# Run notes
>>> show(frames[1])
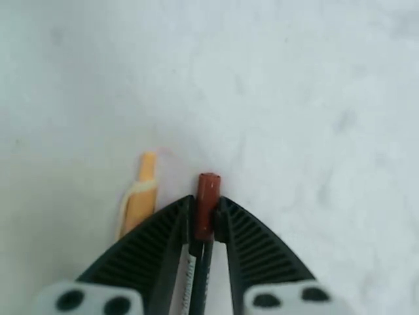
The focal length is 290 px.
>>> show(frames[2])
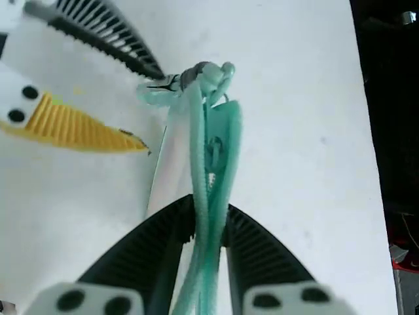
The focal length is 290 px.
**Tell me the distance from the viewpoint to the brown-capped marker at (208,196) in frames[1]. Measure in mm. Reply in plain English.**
The brown-capped marker at (208,196) in frames[1] sits 131 millimeters from the camera.

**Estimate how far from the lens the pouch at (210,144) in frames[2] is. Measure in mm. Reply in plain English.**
In camera coordinates, the pouch at (210,144) in frames[2] has a depth of 132 millimeters.

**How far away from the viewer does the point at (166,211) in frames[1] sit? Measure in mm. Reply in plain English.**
The point at (166,211) in frames[1] lies at roughly 118 millimeters from the camera.

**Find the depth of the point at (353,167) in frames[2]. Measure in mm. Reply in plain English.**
Measured from the camera, the point at (353,167) in frames[2] is 471 millimeters away.

